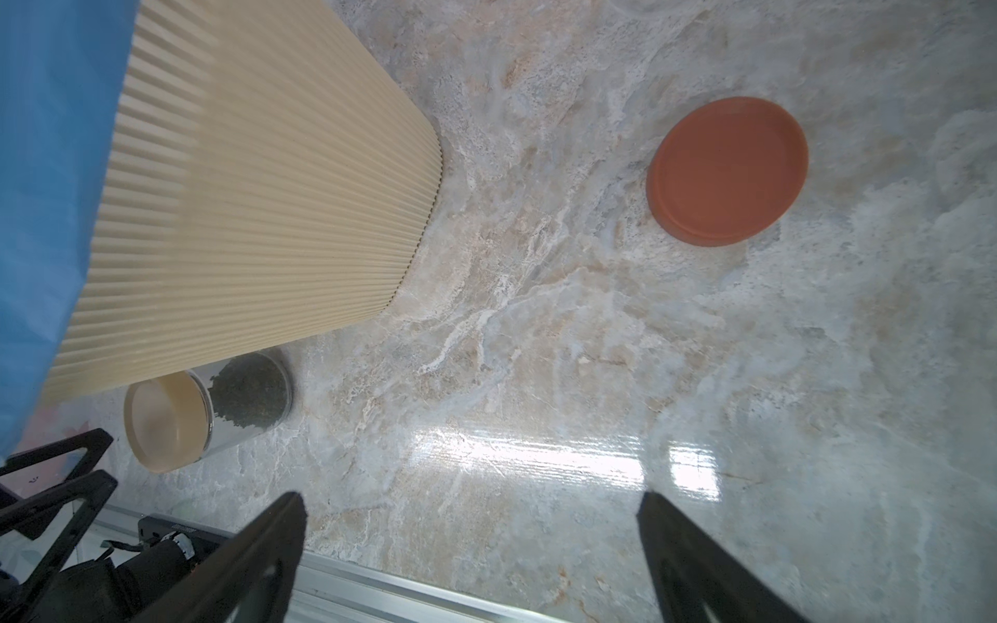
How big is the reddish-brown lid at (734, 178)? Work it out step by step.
True span ≈ 8.3 cm
Edge pixels: (678, 122), (776, 220)
Span in pixels = √((776 − 678)² + (220 − 122)²) = 139 px
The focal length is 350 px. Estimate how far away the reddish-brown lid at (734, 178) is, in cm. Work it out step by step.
Depth = focal length × true span / span in pixels = 350 × 8.3 / 139 = 20.9 cm
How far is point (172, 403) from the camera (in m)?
0.285
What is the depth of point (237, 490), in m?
0.432
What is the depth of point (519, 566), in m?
0.303
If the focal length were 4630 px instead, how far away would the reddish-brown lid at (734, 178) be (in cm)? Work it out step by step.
Depth = focal length × true span / span in pixels = 4630 × 8.3 / 139 = 276.5 cm
